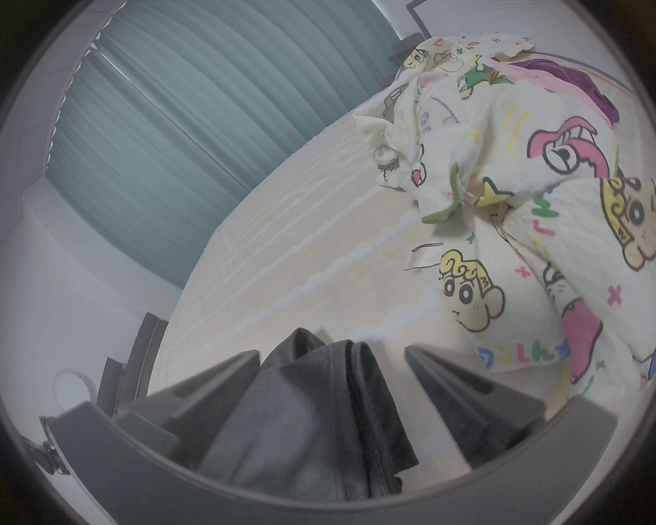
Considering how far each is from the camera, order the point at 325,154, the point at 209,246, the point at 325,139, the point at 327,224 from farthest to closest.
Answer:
the point at 209,246
the point at 325,139
the point at 325,154
the point at 327,224

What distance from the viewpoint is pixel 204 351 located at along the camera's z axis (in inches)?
9.93

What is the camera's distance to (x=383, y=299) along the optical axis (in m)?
0.127

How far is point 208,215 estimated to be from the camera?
4.533ft

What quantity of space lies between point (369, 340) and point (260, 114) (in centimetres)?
146.9

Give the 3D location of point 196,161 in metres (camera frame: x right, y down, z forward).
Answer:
(-1.021, -0.791, 1.058)

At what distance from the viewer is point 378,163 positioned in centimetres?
18.6

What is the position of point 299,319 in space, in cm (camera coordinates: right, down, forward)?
(-2.8, 5.5, 16.6)

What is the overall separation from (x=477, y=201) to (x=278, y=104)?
1.444 meters

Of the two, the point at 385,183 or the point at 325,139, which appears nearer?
the point at 385,183

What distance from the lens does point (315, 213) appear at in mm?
271

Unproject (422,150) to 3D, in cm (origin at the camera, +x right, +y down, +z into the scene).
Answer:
(5.5, -6.5, 8.4)

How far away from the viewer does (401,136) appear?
0.115 meters

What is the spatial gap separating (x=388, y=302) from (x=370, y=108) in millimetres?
185

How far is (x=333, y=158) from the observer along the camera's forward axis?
0.389m

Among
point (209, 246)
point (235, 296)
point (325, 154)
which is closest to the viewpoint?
point (235, 296)

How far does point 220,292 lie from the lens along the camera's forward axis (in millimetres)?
344

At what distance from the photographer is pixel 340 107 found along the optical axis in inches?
40.55

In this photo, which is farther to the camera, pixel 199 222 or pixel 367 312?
pixel 199 222

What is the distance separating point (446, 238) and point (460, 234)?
0.47 inches

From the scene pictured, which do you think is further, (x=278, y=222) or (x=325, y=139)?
(x=325, y=139)

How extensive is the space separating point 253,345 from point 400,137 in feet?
0.828
